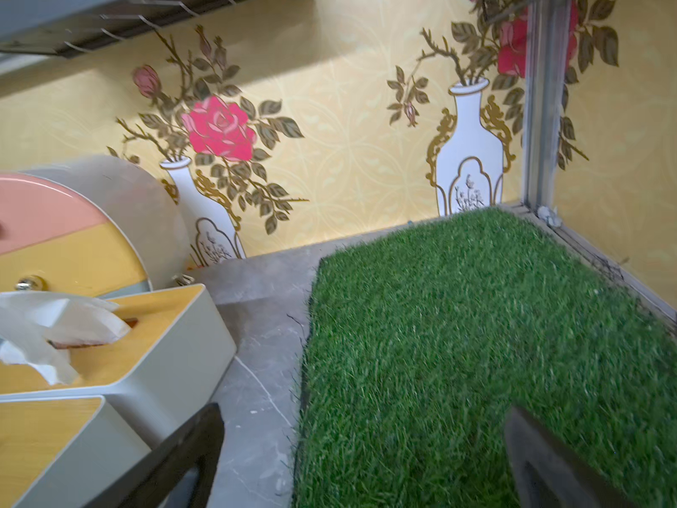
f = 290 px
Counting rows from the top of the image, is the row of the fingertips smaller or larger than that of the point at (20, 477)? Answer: smaller
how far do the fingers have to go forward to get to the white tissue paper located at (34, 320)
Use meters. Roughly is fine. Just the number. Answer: 0.12
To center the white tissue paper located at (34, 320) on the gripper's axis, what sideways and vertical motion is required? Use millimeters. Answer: left: 264; down: 59
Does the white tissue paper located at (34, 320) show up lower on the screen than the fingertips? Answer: no
